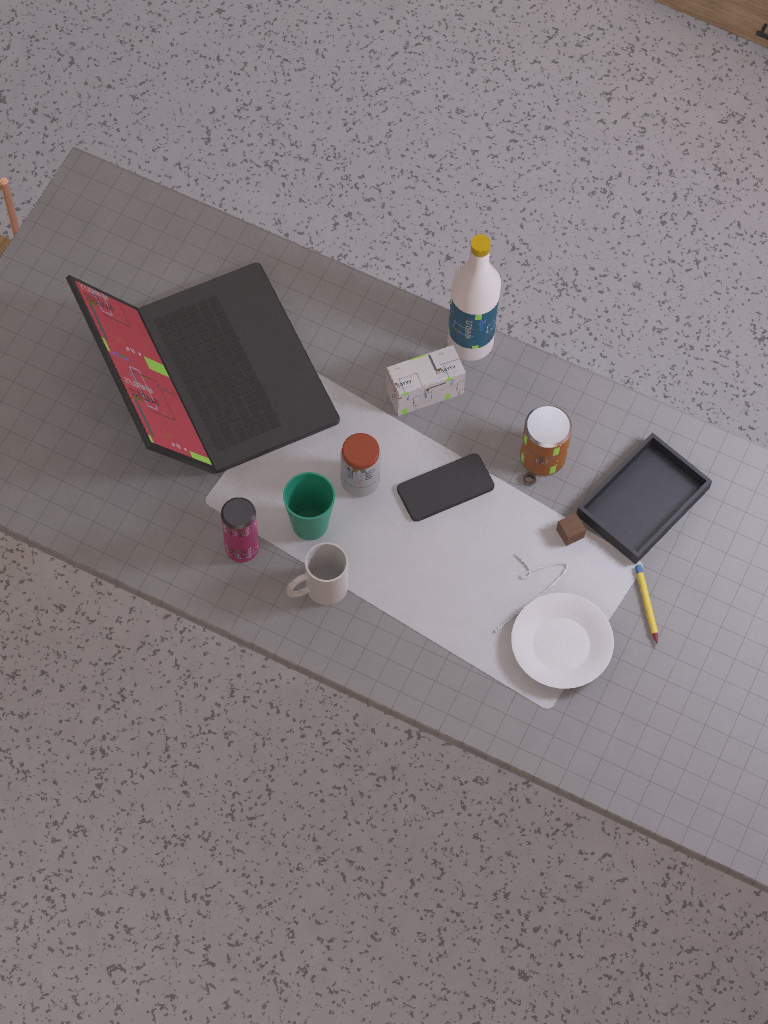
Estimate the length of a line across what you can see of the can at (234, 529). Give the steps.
Physical size ≈ 5.0 cm
Edge pixels: (223, 531), (256, 528)
Size in pixels = √((256 - 223)² + (531 - 528)²) = 33 px
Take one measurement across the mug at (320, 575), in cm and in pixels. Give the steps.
Physical size ≈ 9.6 cm
Edge pixels: (314, 600), (328, 542)
Size in pixels = √((328 - 314)² + (600 - 542)²) = 60 px
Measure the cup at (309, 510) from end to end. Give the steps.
Physical size ≈ 10.8 cm
Edge pixels: (309, 472), (309, 539)
Size in pixels = 539 - 472 = 67 px
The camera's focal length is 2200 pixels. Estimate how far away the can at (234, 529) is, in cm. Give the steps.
Distance = focal length · physical size / size in pixels = 2200 · 5.0 / 33 = 333.3 cm
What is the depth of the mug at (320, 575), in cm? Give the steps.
Distance = focal length · physical size / size in pixels = 2200 · 9.6 / 60 = 352.0 cm
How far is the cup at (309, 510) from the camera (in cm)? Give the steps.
Distance = focal length · physical size / size in pixels = 2200 · 10.8 / 67 = 354.6 cm
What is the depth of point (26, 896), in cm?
411.1
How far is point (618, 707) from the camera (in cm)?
332.9
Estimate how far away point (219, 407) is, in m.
3.516
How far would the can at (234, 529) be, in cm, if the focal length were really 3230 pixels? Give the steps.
Distance = focal length · physical size / size in pixels = 3230 · 5.0 / 33 = 489.4 cm
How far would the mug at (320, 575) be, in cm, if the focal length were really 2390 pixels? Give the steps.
Distance = focal length · physical size / size in pixels = 2390 · 9.6 / 60 = 382.4 cm
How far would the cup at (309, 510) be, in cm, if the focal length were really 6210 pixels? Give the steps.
Distance = focal length · physical size / size in pixels = 6210 · 10.8 / 67 = 1001.0 cm
